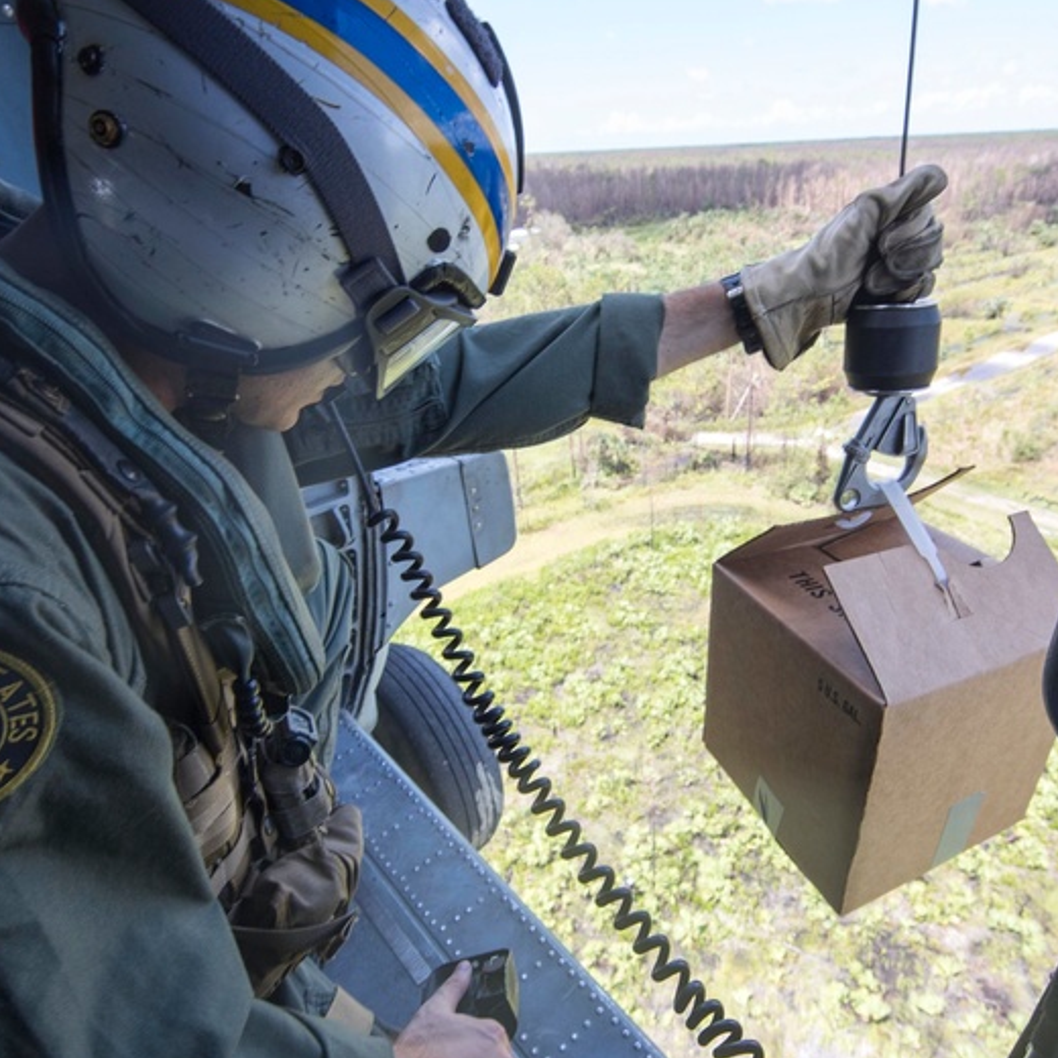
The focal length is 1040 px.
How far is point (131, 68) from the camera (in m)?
0.51
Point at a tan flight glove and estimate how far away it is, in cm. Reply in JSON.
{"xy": [847, 263], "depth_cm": 72.3}
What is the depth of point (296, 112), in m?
0.51
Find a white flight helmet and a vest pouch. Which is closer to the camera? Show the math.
White flight helmet: at (269, 129), depth ~ 51.1 cm
Vest pouch: at (300, 902), depth ~ 59.7 cm
Compare the depths: 51.1 < 59.7
Closer to the camera: white flight helmet
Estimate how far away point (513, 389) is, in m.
0.86
